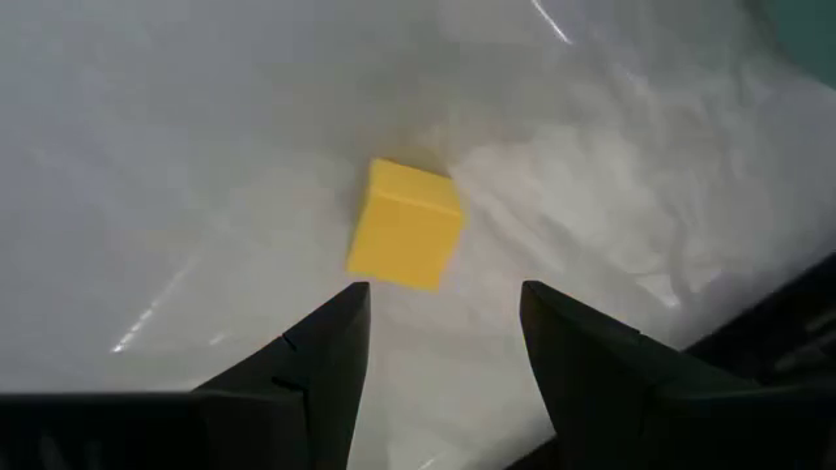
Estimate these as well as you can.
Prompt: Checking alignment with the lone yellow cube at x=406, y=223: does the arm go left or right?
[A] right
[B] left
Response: [B]

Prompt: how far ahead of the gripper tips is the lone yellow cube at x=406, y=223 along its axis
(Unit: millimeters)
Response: 17 mm

